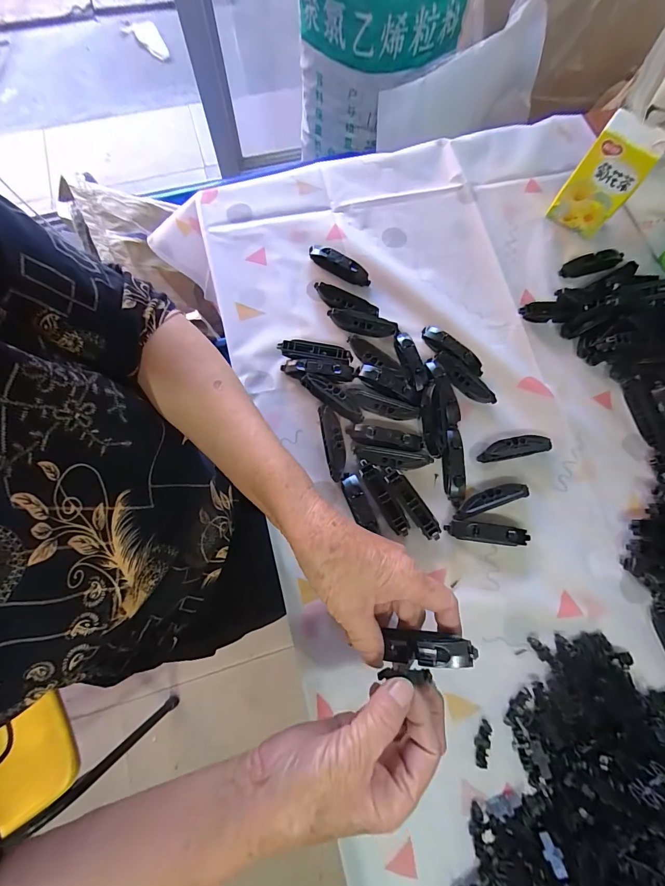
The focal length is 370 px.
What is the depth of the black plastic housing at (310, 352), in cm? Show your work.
Endpoints: (277, 348), (351, 353)
True span ≈ 8.3 cm
Span in pixels = √((351 - 277)² + (353 - 348)²) = 74 px
Distance = focal length × true span / span in pixels = 370 × 8.3 / 74 = 41.5 cm
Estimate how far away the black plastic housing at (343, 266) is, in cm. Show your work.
Endpoints: (309, 249), (370, 282)
True span ≈ 8.4 cm
Span in pixels = √((370 - 309)² + (282 - 249)²) = 69 px
Distance = focal length × true span / span in pixels = 370 × 8.4 / 69 = 45.0 cm
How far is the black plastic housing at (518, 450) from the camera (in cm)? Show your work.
Endpoints: (476, 458), (552, 443)
True span ≈ 8.3 cm
Span in pixels = √((552 - 476)² + (458 - 443)²) = 77 px
Distance = focal length × true span / span in pixels = 370 × 8.3 / 77 = 39.9 cm
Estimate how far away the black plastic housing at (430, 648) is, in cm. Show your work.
Endpoints: (383, 646), (478, 654)
True span ≈ 6.7 cm
Span in pixels = √((478 - 383)² + (654 - 646)²) = 95 px
Distance = focal length × true span / span in pixels = 370 × 6.7 / 95 = 26.1 cm
